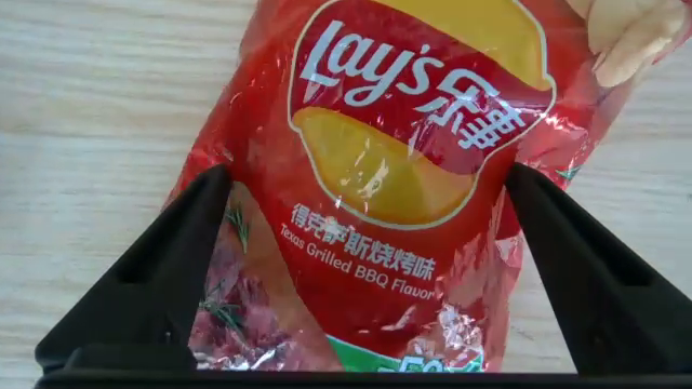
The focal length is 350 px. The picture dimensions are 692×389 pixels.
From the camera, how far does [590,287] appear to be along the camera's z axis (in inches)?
3.18

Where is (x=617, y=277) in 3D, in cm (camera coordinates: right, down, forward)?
(6.2, 2.0, 8.0)

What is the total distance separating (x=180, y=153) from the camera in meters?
0.170

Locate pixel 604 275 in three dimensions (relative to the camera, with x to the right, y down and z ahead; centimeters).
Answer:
(5.8, 1.9, 7.8)

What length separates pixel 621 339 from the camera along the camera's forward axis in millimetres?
72

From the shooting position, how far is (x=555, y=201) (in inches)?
3.90

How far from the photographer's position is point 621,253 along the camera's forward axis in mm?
83

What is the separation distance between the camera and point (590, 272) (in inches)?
3.18

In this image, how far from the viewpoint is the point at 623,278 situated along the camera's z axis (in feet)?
0.262

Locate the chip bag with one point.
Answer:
(399, 161)

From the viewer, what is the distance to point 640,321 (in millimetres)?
69
